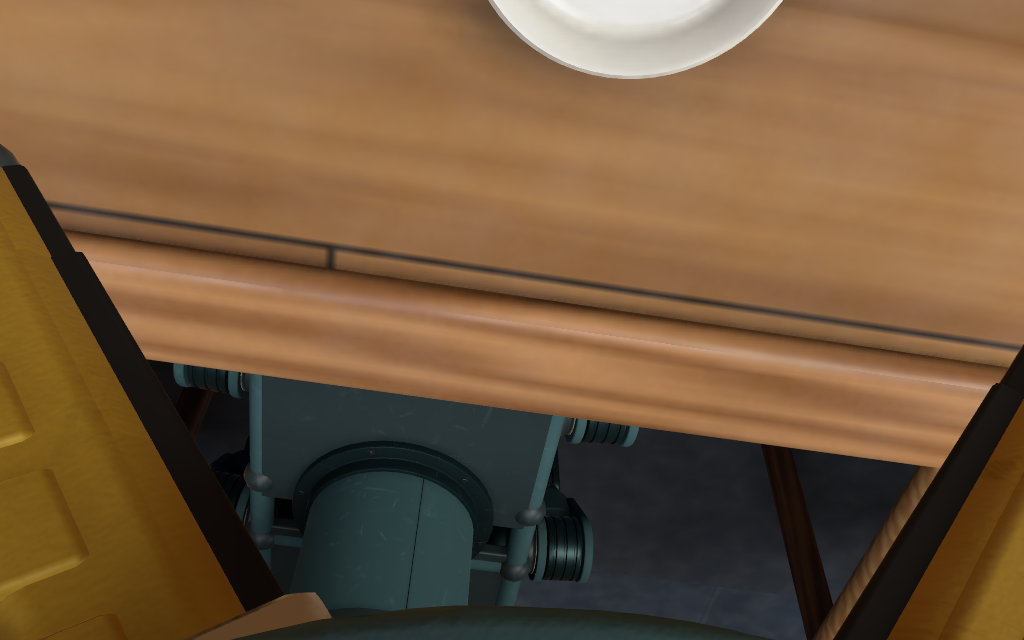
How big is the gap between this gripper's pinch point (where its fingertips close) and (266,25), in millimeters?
272

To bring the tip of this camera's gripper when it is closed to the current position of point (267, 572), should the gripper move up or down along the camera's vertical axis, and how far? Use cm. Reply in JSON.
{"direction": "down", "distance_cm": 1.7}

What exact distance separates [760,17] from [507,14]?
82mm

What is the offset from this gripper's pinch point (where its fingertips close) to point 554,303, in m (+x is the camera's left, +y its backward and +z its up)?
(-0.016, -0.304, 0.008)

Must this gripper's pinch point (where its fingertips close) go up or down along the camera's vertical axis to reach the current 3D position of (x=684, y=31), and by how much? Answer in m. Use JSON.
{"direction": "up", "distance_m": 0.099}

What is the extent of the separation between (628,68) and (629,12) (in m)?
0.020

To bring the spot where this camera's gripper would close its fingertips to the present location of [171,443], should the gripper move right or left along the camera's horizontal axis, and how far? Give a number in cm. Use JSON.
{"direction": "left", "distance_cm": 2.9}

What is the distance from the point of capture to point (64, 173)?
0.392m

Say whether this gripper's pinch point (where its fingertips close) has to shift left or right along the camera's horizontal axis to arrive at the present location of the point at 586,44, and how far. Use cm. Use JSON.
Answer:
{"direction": "right", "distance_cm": 2.3}

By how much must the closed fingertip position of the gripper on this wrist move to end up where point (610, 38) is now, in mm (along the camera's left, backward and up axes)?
(-31, -218, 97)

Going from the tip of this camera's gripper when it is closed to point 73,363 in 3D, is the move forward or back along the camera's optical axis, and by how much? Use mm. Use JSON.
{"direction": "back", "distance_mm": 40}

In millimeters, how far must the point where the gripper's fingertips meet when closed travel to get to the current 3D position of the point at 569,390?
320

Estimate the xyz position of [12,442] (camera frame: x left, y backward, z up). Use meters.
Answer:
(0.036, -0.071, -0.009)

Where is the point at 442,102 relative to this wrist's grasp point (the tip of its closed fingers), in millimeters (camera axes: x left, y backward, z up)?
(29, -250, 83)

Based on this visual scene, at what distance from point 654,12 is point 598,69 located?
0.092 ft

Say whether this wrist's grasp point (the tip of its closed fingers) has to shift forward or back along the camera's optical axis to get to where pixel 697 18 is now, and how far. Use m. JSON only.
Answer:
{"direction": "forward", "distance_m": 0.213}

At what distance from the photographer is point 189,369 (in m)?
0.947

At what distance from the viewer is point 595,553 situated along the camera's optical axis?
69.69 inches

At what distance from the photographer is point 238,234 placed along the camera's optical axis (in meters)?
0.408

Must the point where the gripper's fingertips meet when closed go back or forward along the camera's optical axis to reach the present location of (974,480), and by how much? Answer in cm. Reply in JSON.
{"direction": "back", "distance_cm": 3.1}
